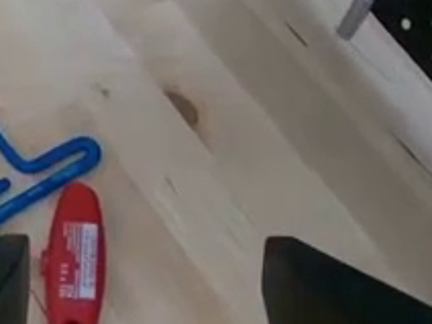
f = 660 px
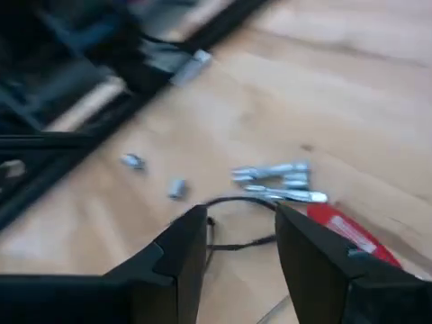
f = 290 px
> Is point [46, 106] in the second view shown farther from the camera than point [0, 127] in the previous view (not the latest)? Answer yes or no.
yes
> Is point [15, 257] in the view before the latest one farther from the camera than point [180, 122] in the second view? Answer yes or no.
no
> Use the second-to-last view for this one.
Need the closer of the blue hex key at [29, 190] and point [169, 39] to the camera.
the blue hex key at [29, 190]
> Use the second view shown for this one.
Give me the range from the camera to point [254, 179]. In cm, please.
27.2 cm
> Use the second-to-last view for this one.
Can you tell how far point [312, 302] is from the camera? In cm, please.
9.1 cm
